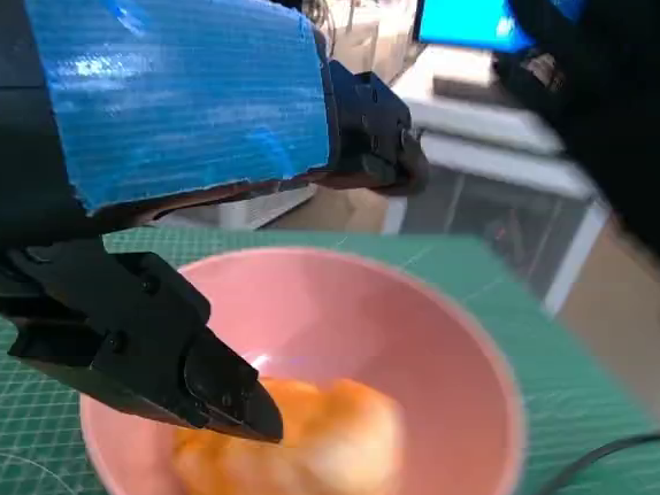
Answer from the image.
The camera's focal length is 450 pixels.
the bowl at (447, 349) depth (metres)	0.274
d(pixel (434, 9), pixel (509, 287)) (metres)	0.883
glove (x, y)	no glove in view
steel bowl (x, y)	no steel bowl visible
